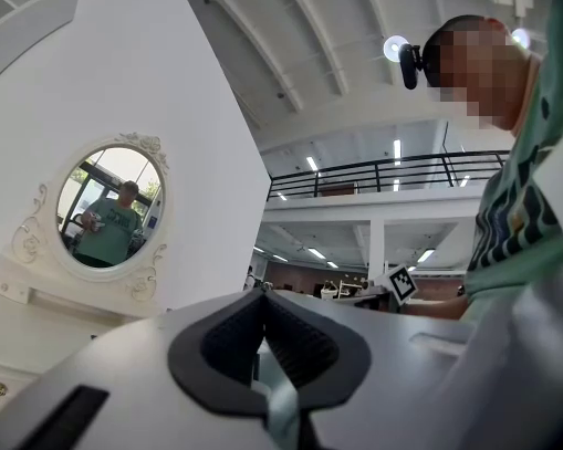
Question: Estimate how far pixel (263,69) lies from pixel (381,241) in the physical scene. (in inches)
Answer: approx 199.9 inches

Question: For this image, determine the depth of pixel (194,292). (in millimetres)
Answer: Roughly 880 millimetres.

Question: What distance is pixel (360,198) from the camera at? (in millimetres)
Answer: About 2670 millimetres from the camera.

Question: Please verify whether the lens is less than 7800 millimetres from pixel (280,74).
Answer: yes

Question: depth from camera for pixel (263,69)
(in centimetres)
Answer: About 350.3 centimetres from the camera.

